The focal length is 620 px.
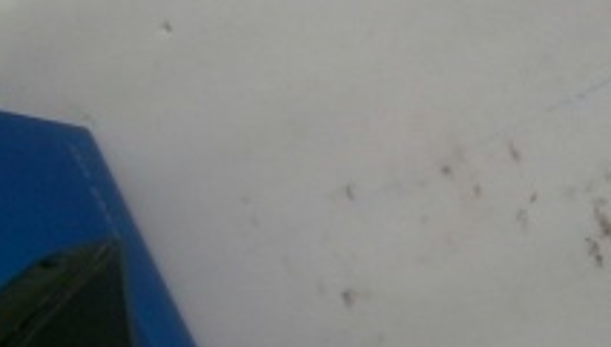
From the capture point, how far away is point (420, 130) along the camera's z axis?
293 mm

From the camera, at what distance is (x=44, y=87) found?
323mm

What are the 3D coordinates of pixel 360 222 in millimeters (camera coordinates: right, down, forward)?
(26, 24, 297)

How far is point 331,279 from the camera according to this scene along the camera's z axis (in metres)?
0.300

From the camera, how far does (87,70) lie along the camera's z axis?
0.320m

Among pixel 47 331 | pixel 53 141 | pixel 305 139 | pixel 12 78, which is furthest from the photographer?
pixel 12 78

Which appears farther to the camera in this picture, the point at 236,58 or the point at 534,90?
the point at 236,58

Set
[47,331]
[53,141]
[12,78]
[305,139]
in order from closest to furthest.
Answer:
[47,331]
[53,141]
[305,139]
[12,78]

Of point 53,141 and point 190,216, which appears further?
point 190,216

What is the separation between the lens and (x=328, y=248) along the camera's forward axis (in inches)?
11.80

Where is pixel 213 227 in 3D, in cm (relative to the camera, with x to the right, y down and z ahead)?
(-4.5, 2.7, 30.9)

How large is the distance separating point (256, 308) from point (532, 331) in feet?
0.437

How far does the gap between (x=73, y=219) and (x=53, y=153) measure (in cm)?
3.2

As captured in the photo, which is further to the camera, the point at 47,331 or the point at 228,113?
the point at 228,113

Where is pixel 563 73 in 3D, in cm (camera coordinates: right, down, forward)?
(11.8, -4.6, 28.2)

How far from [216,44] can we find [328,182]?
8.5 cm

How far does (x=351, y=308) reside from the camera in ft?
0.978

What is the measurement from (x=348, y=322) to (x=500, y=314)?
73 mm

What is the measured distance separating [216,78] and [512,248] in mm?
163

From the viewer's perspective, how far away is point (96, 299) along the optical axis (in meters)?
0.087

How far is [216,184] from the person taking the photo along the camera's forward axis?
309 mm

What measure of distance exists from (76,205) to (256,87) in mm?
99

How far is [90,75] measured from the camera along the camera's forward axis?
31.9cm
